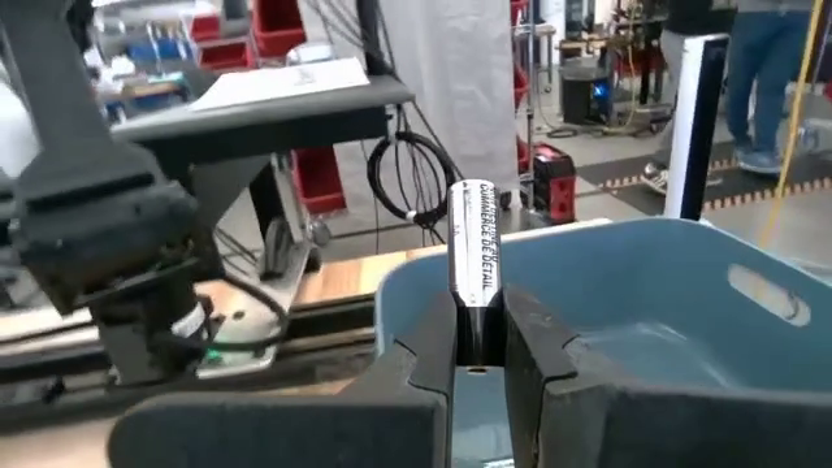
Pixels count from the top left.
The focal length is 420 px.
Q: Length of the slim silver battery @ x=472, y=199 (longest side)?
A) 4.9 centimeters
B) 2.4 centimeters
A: A
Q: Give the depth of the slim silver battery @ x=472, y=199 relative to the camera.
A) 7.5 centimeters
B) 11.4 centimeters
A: B
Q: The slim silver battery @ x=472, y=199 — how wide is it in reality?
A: 1.3 centimeters.
